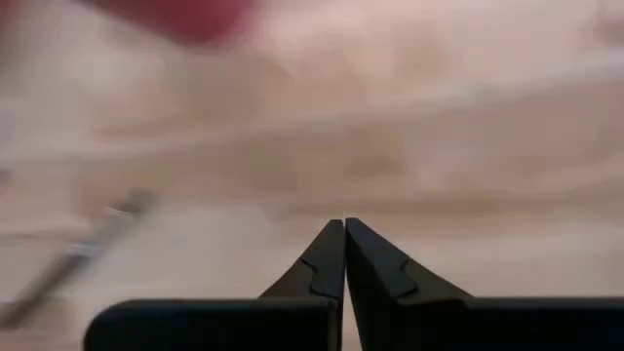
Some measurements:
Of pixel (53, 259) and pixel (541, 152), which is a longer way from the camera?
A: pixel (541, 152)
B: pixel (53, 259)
B

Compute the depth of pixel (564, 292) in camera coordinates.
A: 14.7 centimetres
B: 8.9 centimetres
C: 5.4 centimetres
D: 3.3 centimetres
A

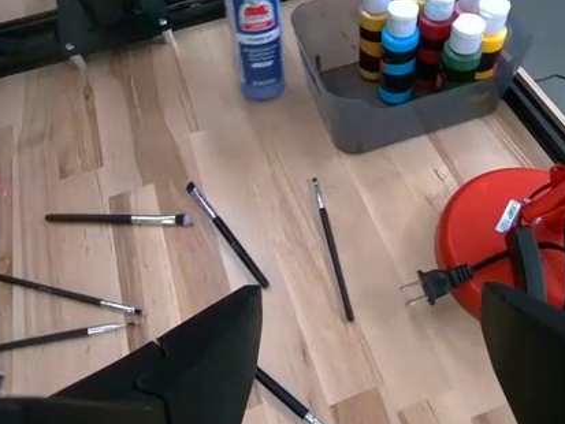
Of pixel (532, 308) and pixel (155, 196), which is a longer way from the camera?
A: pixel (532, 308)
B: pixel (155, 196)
B

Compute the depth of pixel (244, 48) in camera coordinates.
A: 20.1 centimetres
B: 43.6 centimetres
B

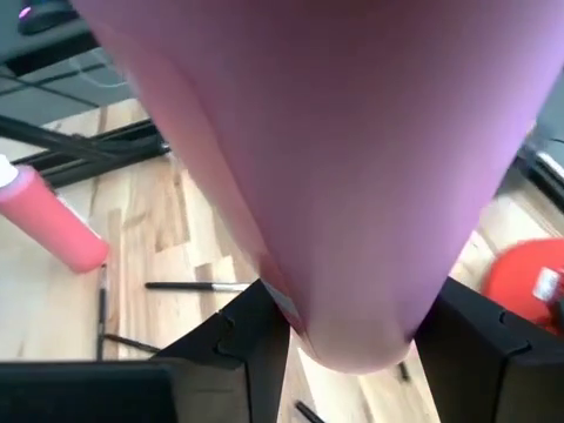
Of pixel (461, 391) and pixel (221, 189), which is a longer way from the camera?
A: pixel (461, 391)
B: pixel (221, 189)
A

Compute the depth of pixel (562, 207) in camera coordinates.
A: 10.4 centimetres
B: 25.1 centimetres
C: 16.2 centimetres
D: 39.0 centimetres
D

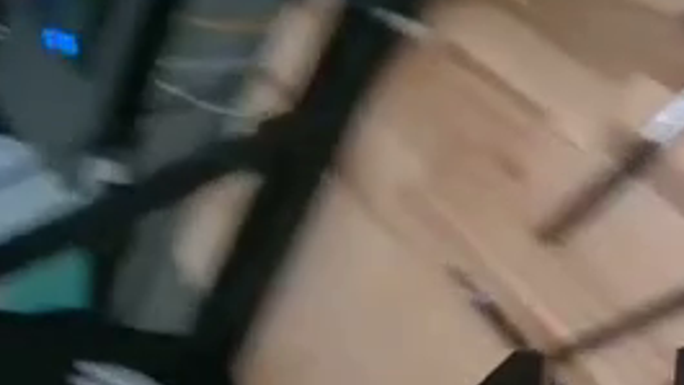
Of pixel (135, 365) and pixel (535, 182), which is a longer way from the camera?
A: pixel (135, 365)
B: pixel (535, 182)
A

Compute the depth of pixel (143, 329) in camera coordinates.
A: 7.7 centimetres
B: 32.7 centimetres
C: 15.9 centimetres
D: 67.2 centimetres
D

